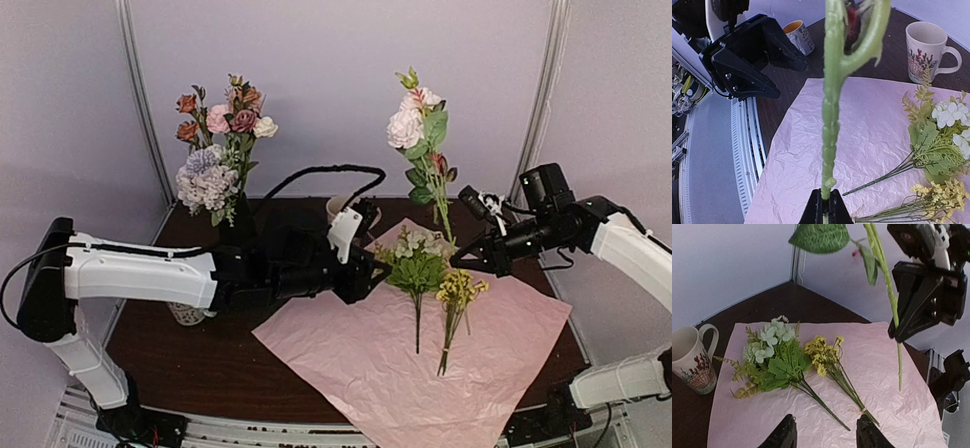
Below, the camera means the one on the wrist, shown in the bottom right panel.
**Tool tip moves 0.063 m along its heading. Still short of the cream mug @ (693, 361) afterwards?**
yes

**Looking at the image, is the cream mug @ (693, 361) situated on the gripper's left or right?**
left

